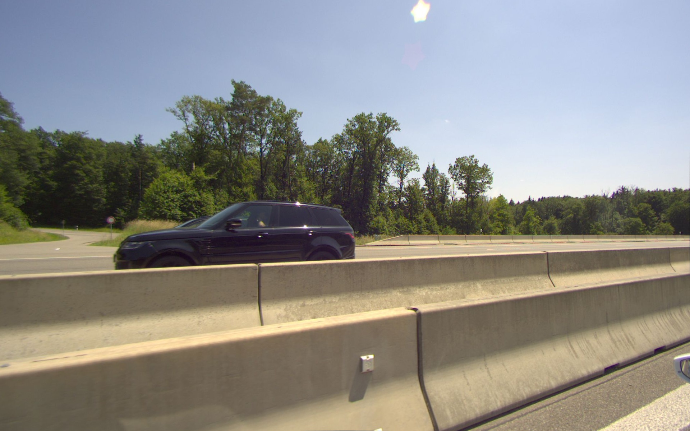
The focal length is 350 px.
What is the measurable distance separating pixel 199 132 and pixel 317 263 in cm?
4845

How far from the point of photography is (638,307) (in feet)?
14.3

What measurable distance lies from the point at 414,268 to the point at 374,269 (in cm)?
75

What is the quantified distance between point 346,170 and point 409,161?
48.8 ft

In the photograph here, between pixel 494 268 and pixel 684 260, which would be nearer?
pixel 494 268

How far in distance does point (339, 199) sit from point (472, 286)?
56.9 meters

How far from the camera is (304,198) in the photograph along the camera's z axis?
2058 inches

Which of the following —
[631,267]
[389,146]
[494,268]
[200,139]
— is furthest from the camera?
[389,146]

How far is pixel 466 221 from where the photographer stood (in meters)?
77.8

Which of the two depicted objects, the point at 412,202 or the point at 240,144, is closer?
the point at 240,144

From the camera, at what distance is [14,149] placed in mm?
59222

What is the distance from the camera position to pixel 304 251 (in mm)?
7507

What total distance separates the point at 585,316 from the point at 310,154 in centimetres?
6389

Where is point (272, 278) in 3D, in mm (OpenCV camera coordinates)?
(-927, 722, 4376)

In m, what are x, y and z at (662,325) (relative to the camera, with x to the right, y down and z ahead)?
(4.03, 1.32, 4.52)

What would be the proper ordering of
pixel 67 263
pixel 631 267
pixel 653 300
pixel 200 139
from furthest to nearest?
pixel 200 139
pixel 67 263
pixel 631 267
pixel 653 300

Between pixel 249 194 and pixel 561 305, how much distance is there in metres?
46.0

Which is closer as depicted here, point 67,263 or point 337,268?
point 337,268

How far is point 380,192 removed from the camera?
61375mm

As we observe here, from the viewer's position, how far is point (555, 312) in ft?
11.3

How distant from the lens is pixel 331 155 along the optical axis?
231 ft

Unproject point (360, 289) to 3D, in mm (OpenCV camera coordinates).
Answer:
(188, 978, 5050)

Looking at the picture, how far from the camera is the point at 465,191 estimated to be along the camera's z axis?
78402 millimetres
